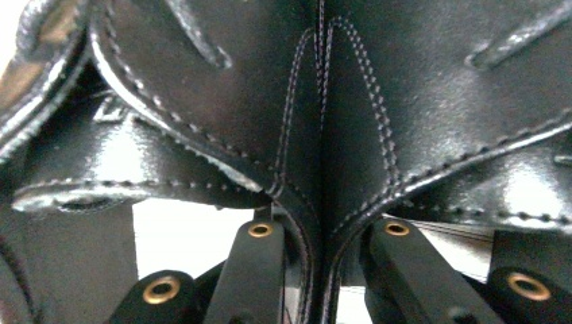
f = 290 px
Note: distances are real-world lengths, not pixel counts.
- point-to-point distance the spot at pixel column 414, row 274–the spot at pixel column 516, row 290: 0.7 inches.
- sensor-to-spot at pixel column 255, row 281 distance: 2.3 inches.
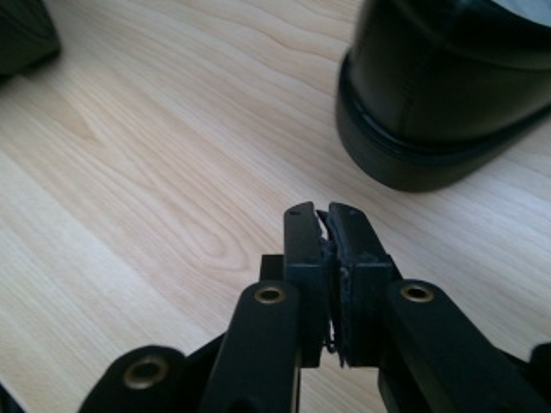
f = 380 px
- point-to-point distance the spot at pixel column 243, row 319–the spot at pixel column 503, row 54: 3.5 inches.
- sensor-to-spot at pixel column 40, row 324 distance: 7.7 inches.
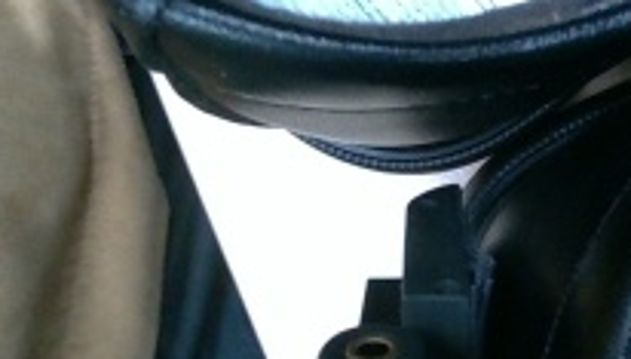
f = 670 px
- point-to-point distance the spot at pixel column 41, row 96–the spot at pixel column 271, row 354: 4.2 inches.
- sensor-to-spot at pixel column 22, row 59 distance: 8.4 inches.
